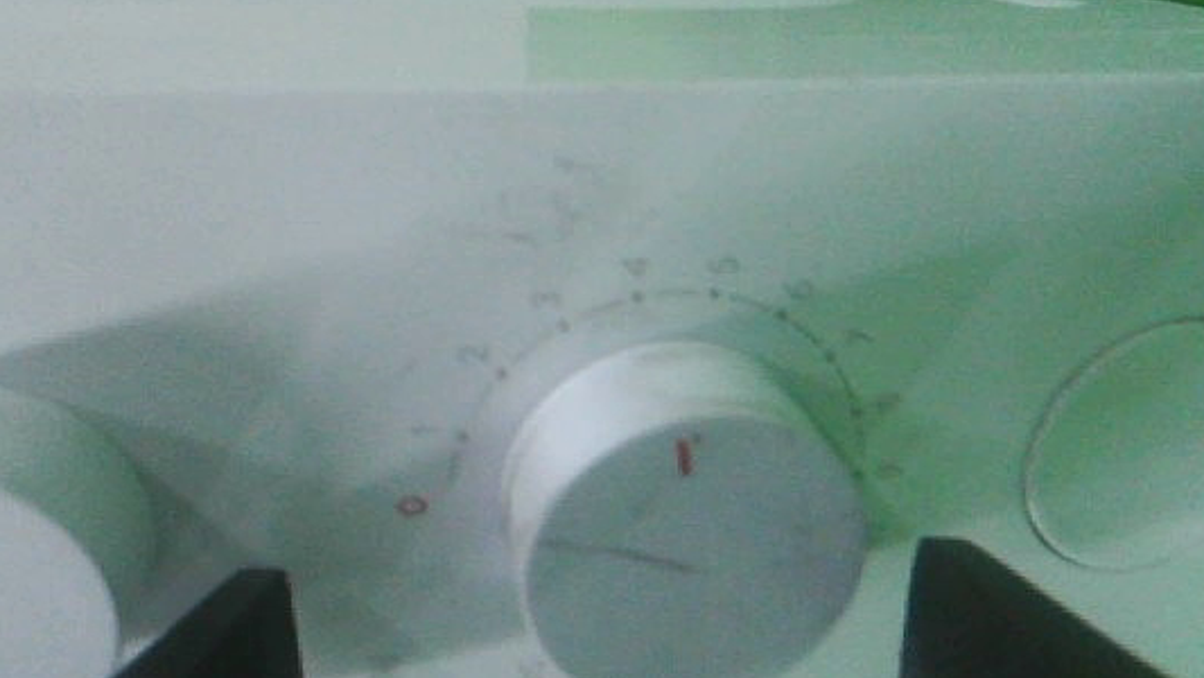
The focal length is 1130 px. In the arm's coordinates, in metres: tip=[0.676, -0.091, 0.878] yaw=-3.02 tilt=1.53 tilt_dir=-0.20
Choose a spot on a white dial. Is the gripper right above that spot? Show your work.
White dial: at (685, 523)
Where the gripper would land: (619, 636)
Error right in the image ≈ 0.011 m
Error up in the image ≈ 0.015 m
Image right, in the arm's axes = (cos(yaw), sin(yaw)) = (cos(-3.02), sin(-3.02)) = (-0.993, -0.121)
Image up, in the arm's axes = (-sin(yaw), cos(yaw)) = (0.121, -0.993)
Move = error right × image right + error up × image up = 0.011 × (-0.993, -0.121) + 0.015 × (0.121, -0.993) = (-0.009, -0.016) m
Target = tip + move = (0.676, -0.091) + (-0.009, -0.016) = (0.667, -0.107) m
Length of the move = √((-0.009)² + (-0.016)²) = 0.018 m
Lined up (within 0.02 m)? 0.018 < 0.02, so yes
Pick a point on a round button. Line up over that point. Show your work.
Round button: at (1159, 439)
Where the gripper would land: (619, 636)
Error right in the image ≈ -0.006 m, ignoring height (the point only appears right of the landing spot because of the viewpoint)
Error up in the image ≈ 0.021 m
Image right, in the arm's axes = (cos(yaw), sin(yaw)) = (cos(-3.02), sin(-3.02)) = (-0.993, -0.121)
Image up, in the arm's axes = (-sin(yaw), cos(yaw)) = (0.121, -0.993)
Move = error right × image right + error up × image up = -0.006 × (-0.993, -0.121) + 0.021 × (0.121, -0.993) = (0.008, -0.020) m
Target = tip + move = (0.676, -0.091) + (0.008, -0.020) = (0.684, -0.111) m
Length of the move = √(0.008² + (-0.020)²) = 0.022 m
Lined up to begin with (within 0.02 m)? 0.022 ≥ 0.02, so no
